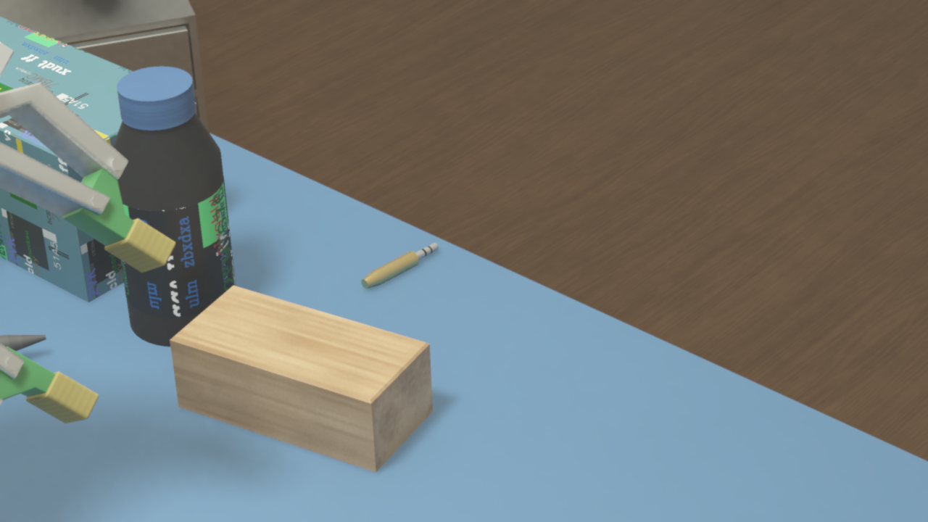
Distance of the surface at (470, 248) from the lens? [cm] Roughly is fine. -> 267 centimetres
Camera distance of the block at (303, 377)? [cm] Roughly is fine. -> 77 centimetres
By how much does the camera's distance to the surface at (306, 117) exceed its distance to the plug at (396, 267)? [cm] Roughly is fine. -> 210 centimetres
